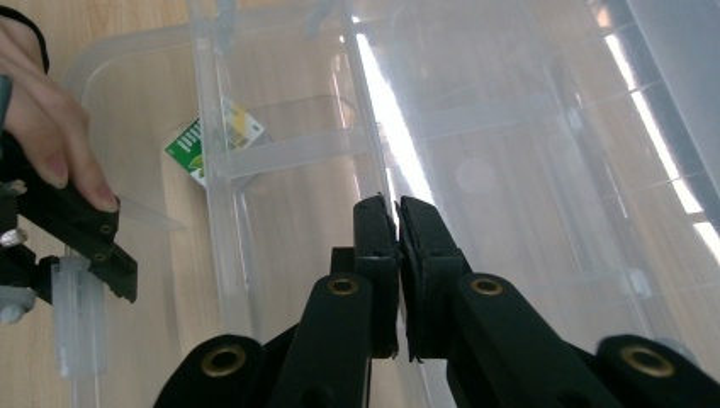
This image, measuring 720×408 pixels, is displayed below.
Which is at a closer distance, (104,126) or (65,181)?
(65,181)

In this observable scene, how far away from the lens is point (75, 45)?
1.105 ft

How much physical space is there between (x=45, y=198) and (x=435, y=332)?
6.79 inches

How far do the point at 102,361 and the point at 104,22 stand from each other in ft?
1.023

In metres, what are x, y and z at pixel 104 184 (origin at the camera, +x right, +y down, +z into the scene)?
(-0.119, -0.010, 0.171)

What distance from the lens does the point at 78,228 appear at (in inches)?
6.93

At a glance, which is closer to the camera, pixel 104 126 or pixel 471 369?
pixel 471 369

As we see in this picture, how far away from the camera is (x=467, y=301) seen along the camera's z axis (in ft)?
0.224

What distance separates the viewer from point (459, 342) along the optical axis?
0.075 metres

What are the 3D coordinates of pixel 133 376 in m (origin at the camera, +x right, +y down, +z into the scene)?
(-0.165, 0.126, 0.269)

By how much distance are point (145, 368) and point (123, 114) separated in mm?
211

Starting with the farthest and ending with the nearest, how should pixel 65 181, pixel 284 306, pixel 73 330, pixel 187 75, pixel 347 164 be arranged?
pixel 187 75
pixel 347 164
pixel 284 306
pixel 73 330
pixel 65 181

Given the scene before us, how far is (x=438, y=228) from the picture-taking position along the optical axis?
0.297ft

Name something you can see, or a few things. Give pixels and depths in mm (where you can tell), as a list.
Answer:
- lid (374, 109)
- green label (189, 147): 262 mm

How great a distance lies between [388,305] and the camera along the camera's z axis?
81mm

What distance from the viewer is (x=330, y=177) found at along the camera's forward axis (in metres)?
0.308

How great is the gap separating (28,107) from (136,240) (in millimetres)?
174

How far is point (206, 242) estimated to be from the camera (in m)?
0.294
